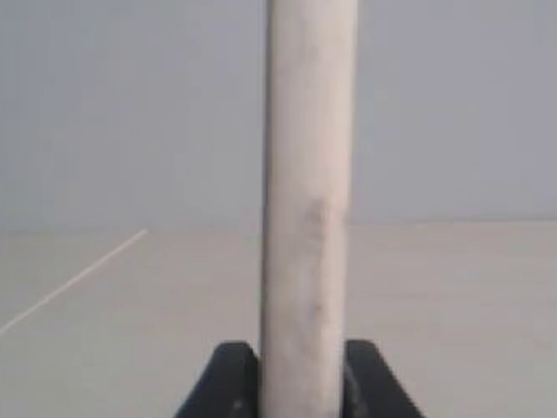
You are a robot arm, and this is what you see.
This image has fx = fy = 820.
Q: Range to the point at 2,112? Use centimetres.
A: 85.1 centimetres
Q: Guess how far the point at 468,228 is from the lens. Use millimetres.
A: 567 millimetres
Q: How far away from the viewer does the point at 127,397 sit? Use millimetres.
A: 516 millimetres
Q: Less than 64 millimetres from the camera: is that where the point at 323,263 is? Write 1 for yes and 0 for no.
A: 0
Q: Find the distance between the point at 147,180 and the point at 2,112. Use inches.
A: 7.7 inches
